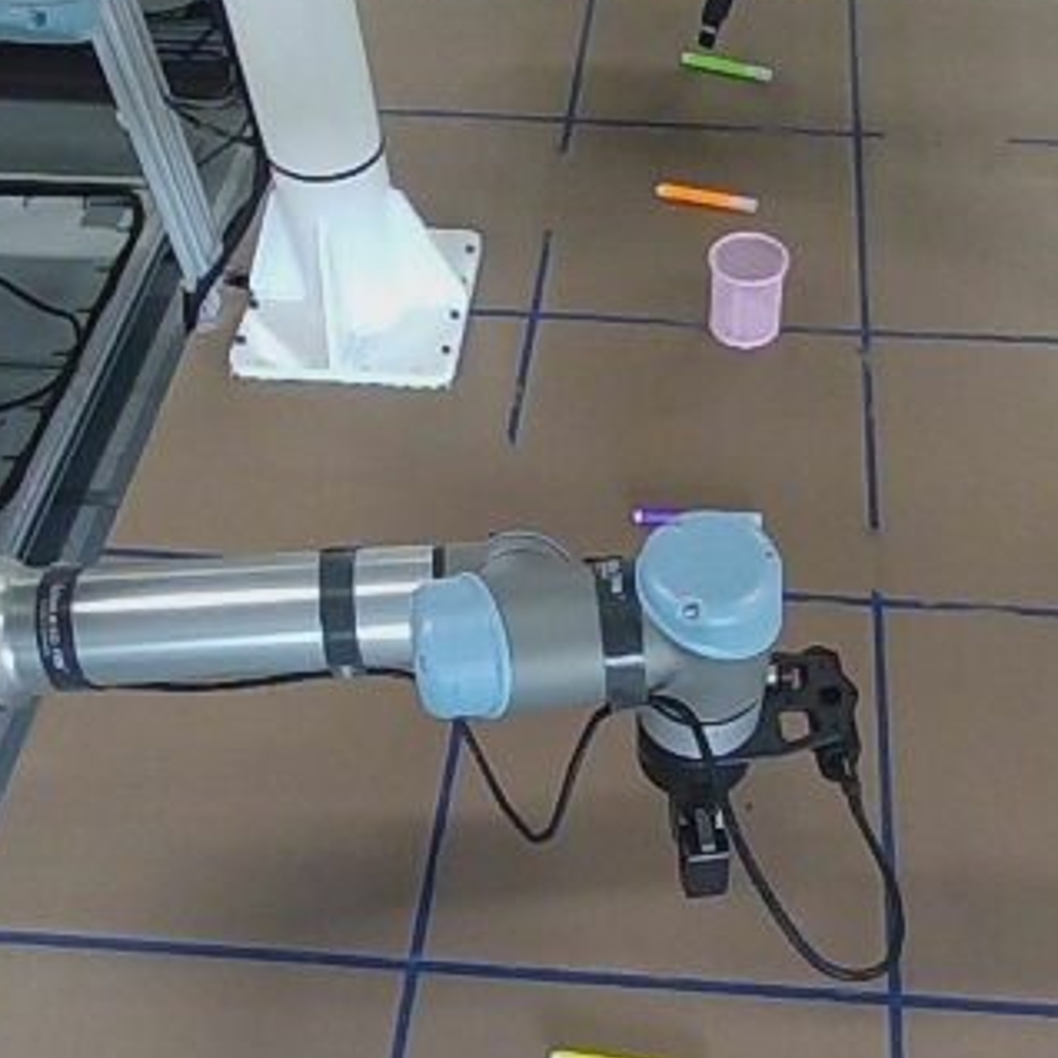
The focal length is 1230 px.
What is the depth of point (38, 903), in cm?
105.6
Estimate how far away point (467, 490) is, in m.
1.324
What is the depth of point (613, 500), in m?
1.319
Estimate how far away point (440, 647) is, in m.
0.622
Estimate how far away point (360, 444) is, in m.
1.361
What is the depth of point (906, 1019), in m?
1.000
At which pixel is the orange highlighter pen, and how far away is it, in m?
(670, 191), 1.614 m
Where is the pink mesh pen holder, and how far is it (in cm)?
(746, 291), 138.3 cm
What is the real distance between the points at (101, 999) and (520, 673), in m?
0.610
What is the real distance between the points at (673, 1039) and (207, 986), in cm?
38.7
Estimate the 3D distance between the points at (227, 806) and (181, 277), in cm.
69.7
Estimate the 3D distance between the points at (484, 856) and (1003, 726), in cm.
49.7
